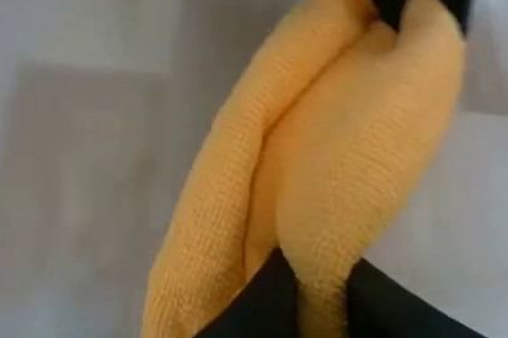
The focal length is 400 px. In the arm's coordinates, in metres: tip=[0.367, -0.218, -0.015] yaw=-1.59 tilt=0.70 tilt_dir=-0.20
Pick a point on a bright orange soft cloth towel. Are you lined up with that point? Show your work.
Bright orange soft cloth towel: at (332, 121)
Going straight down, the gripper lands at: (310, 267)
Gap right in the picture ≈ 0.001 m
Gap up in the picture ≈ 0.032 m
Picture right, in the arm's axes = (cos(yaw), sin(yaw)) = (cos(-1.59), sin(-1.59)) = (-0.019, -1.000)
Picture up, in the arm's axes = (-sin(yaw), cos(yaw)) = (1.000, -0.019)
Move = gap right × picture right + gap up × picture up = 0.001 × (-0.019, -1.000) + 0.032 × (1.000, -0.019) = (0.032, -0.002) m
New position = tip + move = (0.367, -0.218) + (0.032, -0.002) = (0.399, -0.220) m
Length of the move = √(0.032² + (-0.002)²) = 0.032 m
Lined up (within 0.02 m)? 0.032 ≥ 0.02, so no
